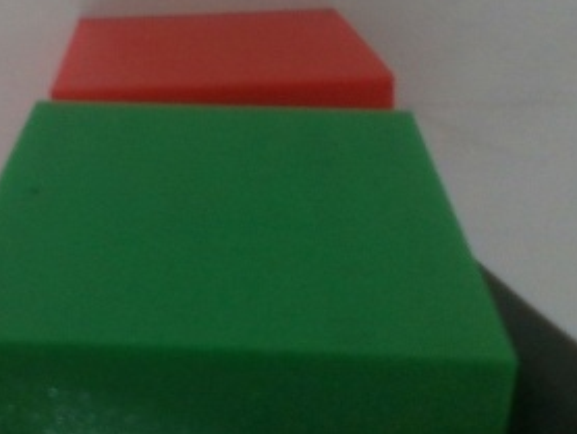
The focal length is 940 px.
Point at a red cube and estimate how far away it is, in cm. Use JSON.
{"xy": [223, 59], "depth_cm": 15.5}
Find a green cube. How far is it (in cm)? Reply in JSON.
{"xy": [218, 273], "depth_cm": 9.3}
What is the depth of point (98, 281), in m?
0.09
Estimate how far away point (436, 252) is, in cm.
10.0
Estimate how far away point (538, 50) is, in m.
0.18
